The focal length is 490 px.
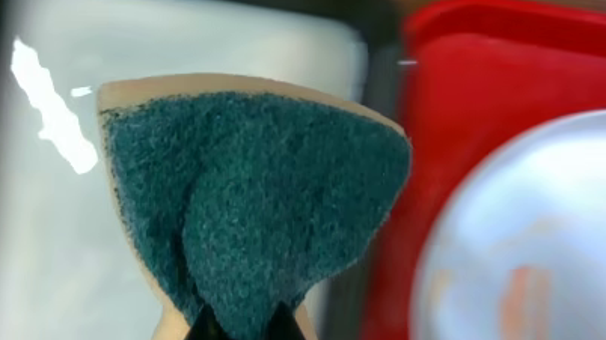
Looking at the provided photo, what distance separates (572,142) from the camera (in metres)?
0.25

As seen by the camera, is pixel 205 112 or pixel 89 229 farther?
pixel 89 229

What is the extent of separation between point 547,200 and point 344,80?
115 mm

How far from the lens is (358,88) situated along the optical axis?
234mm

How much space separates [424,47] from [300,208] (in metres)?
0.17

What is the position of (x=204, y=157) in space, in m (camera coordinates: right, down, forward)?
(-0.018, -0.002, 0.086)

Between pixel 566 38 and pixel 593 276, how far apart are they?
11.5 centimetres

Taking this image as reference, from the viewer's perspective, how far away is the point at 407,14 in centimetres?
23.9

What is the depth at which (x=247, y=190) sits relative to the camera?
87 millimetres

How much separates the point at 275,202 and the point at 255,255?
0.033ft

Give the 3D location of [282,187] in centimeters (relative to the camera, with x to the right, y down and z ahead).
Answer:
(-0.4, 0.3, 9.0)

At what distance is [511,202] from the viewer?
247mm

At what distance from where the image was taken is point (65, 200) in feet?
0.72

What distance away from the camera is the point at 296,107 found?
0.296 ft

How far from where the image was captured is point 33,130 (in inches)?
8.53

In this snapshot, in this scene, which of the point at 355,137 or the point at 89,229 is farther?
the point at 89,229

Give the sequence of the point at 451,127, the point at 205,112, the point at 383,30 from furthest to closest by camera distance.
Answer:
the point at 451,127 → the point at 383,30 → the point at 205,112

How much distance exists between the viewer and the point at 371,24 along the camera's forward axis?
21.6cm

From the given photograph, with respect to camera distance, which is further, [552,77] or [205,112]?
[552,77]

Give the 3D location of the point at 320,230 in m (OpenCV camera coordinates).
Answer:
(0.003, 0.012, 0.095)

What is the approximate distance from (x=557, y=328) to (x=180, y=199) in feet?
0.76

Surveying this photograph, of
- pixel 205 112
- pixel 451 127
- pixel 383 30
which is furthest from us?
pixel 451 127

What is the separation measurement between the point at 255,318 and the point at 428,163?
17.2 cm
